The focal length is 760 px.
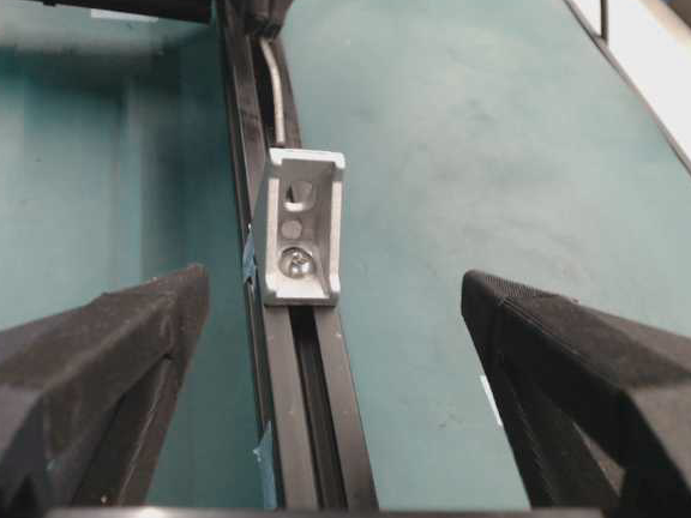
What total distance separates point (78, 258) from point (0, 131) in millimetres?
66

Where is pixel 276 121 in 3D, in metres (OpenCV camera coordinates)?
(-0.021, -0.043, 0.235)

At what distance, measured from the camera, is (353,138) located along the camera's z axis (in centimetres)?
30.3

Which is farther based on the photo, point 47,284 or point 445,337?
point 445,337

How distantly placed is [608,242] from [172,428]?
18.1 cm

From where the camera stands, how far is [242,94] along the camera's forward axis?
248 mm

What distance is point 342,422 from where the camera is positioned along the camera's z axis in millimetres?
165

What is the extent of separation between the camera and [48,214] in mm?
237

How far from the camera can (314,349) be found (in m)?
0.183

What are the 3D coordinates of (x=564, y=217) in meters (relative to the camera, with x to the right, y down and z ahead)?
(0.084, -0.016, 0.297)

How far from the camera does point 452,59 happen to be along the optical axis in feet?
1.195

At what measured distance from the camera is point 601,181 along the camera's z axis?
32.0 cm

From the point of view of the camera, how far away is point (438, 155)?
308mm

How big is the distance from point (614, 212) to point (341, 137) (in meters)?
0.113

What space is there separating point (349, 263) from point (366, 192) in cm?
3.9

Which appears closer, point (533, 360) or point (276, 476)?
point (533, 360)

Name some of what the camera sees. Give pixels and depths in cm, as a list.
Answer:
- block (301,227): 19.6 cm

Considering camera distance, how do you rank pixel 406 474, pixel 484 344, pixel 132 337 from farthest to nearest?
pixel 406 474 → pixel 484 344 → pixel 132 337
